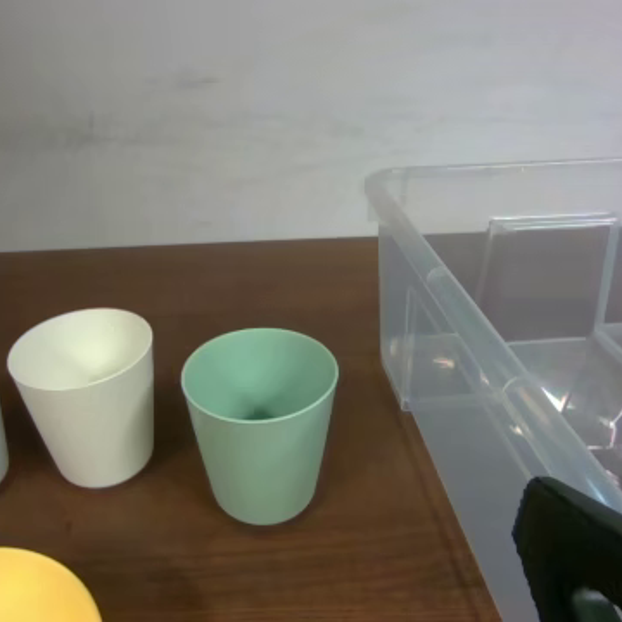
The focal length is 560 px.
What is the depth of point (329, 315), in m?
0.486
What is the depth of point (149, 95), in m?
0.561
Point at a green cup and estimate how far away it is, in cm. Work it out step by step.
Location: (260, 374)
Edge pixels: (232, 514), (269, 328)
Span in pixels = √((269 − 232)² + (514 − 328)²) = 190 px
True span ≈ 10.0 cm
Distance = focal length × true span / span in pixels = 560 × 10.0 / 190 = 29.5 cm
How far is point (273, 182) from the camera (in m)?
0.603
